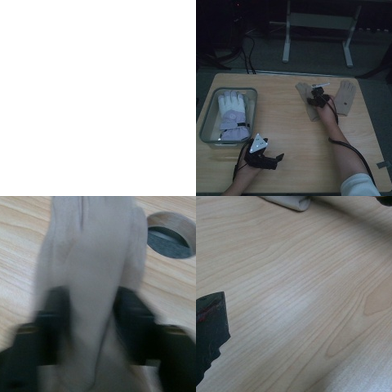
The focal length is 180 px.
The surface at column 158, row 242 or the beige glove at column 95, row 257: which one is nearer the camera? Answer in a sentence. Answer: Of the surface at column 158, row 242 and the beige glove at column 95, row 257, the shallower in depth is the beige glove at column 95, row 257.
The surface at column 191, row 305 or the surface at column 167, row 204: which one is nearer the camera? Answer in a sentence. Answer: Of the surface at column 191, row 305 and the surface at column 167, row 204, the shallower in depth is the surface at column 191, row 305.
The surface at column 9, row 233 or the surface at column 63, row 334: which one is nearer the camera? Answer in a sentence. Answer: Of the surface at column 9, row 233 and the surface at column 63, row 334, the shallower in depth is the surface at column 63, row 334.
